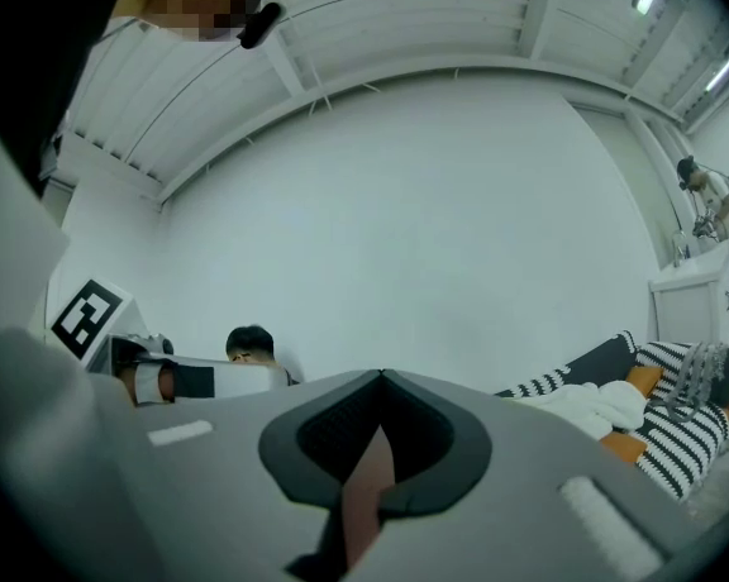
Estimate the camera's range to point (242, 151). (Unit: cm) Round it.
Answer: Close to 108 cm.
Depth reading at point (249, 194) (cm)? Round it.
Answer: Looks like 97 cm.
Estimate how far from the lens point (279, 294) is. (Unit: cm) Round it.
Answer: Roughly 85 cm from the viewpoint.
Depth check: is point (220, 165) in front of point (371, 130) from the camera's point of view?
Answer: No.
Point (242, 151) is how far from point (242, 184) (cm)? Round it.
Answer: They're about 37 cm apart.
